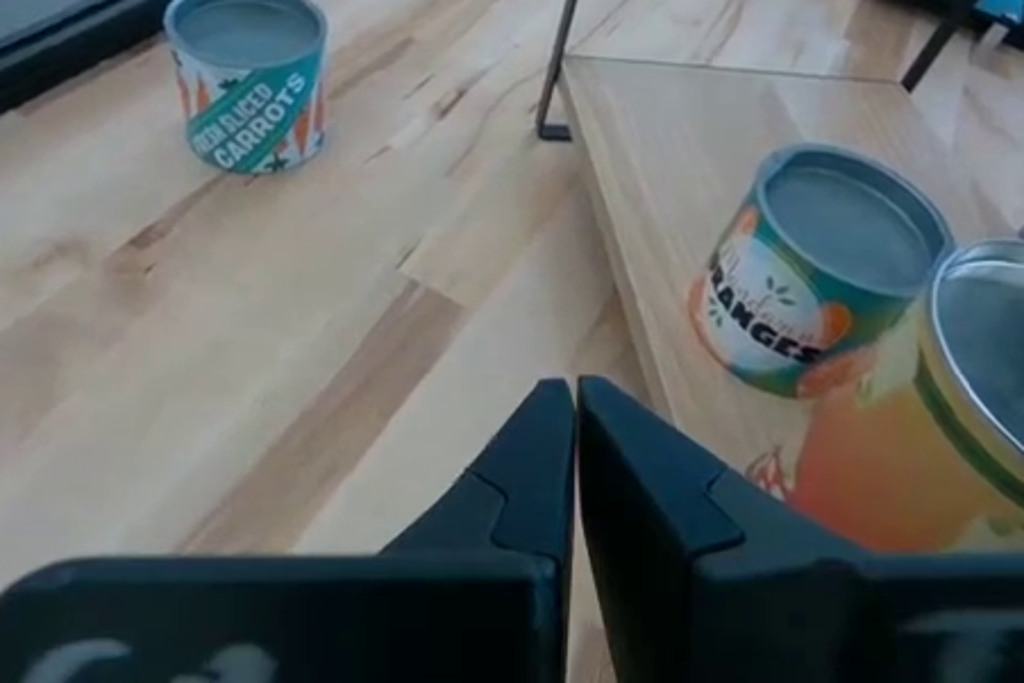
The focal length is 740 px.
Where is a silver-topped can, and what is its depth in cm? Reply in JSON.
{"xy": [241, 26], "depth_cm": 31.3}
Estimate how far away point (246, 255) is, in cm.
30.2
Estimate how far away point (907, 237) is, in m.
0.23
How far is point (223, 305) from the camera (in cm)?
28.4
